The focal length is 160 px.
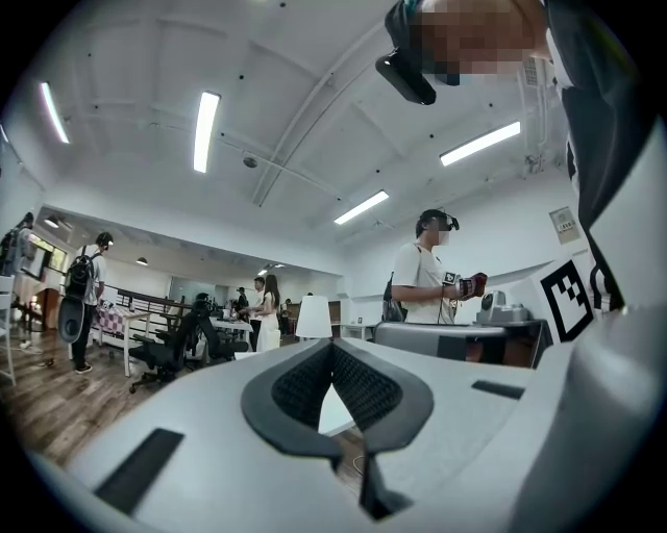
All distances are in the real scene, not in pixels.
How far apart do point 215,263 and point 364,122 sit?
6.030 metres

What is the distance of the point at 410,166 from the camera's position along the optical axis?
89.82 inches

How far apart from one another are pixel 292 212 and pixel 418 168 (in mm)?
2905

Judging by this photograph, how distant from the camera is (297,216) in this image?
3842 mm

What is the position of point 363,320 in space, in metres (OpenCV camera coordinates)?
(0.787, 1.459, 4.028)

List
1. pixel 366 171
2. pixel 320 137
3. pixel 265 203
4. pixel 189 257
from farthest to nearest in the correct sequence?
pixel 189 257 > pixel 265 203 > pixel 366 171 > pixel 320 137

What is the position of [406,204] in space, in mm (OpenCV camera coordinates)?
(1606, -1348, 3134)

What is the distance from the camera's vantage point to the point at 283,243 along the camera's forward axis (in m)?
3.563

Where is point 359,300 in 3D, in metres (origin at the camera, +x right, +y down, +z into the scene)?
(0.699, 0.960, 4.246)

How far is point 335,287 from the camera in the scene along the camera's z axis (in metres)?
4.998

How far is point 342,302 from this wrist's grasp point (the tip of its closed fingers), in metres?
4.609

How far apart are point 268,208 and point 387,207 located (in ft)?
9.016

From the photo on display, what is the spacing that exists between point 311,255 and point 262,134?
9.144 feet

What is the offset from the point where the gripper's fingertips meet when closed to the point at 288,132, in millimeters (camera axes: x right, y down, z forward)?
(-650, -1936, 1664)

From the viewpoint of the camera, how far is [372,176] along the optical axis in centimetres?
259.0

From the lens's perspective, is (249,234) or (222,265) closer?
(249,234)

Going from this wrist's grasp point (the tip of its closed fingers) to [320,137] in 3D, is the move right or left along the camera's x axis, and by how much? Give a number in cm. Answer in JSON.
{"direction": "left", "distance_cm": 20.5}

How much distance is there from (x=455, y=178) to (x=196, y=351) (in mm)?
5962

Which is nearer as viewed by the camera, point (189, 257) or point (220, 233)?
point (220, 233)

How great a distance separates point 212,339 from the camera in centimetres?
188.0

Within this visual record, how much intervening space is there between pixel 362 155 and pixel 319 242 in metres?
2.458

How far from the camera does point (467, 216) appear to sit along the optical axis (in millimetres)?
2470

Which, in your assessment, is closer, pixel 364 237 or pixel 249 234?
pixel 249 234

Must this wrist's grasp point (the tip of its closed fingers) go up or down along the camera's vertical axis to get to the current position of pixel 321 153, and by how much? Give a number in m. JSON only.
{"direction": "up", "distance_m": 1.876}

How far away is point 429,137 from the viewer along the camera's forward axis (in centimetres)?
174.7

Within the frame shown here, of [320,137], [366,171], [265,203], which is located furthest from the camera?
[265,203]

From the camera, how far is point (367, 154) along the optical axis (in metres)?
2.203
